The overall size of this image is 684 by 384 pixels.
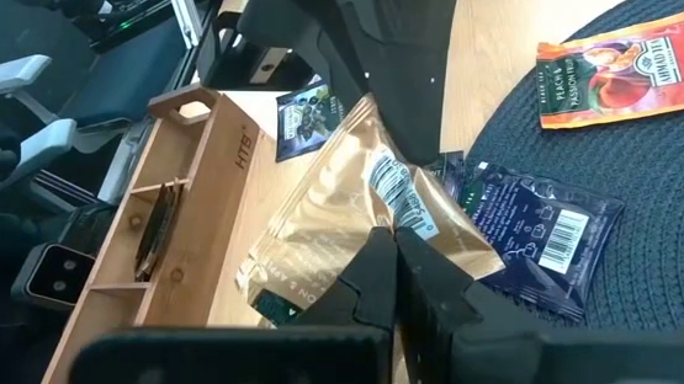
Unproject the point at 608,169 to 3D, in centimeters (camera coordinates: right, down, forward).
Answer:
(13.3, -1.1, 19.4)

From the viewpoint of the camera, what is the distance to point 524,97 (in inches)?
9.38

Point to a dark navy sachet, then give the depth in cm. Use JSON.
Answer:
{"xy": [523, 222], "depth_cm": 19.9}

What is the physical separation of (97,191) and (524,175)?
258.6cm

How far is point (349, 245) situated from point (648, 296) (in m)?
0.14

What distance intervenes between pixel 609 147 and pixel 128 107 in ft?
4.85

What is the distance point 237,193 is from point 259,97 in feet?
0.36

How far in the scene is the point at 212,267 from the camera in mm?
292

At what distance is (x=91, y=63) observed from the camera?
1759 mm

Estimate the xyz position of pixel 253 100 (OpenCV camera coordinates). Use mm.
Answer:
(-86, -89, 391)

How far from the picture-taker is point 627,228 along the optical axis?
0.584 ft

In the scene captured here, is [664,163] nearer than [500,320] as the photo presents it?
No

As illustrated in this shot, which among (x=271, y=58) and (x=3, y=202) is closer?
(x=271, y=58)

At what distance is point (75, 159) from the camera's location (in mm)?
2225

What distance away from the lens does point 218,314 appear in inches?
10.97

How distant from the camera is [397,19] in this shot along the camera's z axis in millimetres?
118

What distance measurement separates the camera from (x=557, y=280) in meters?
0.18

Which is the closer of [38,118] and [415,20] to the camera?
[415,20]
